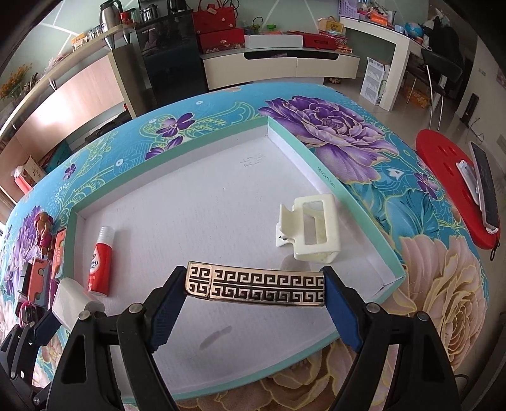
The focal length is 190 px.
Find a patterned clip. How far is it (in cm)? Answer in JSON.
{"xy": [256, 285], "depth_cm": 10.2}
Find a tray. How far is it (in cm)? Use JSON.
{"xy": [253, 211], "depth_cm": 18.2}
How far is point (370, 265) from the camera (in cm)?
14.5
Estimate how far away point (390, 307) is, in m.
0.123
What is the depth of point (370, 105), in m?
1.167
